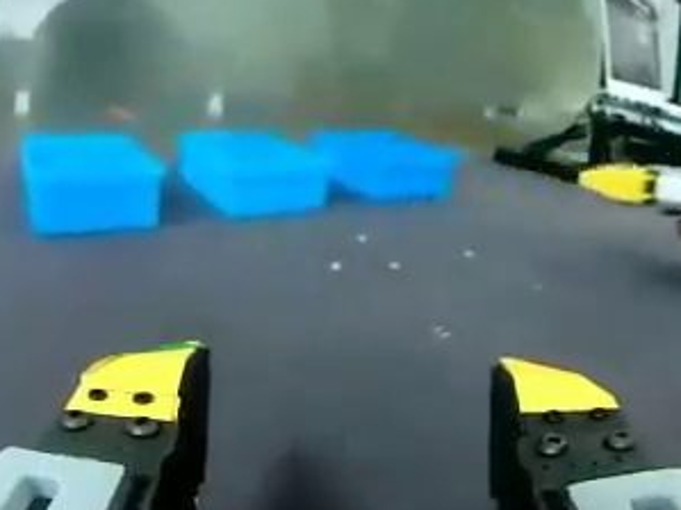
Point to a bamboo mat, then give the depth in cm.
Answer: not in frame
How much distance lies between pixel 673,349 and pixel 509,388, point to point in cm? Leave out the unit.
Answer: 25.1
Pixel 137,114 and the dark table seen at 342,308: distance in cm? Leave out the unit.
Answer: 49.3
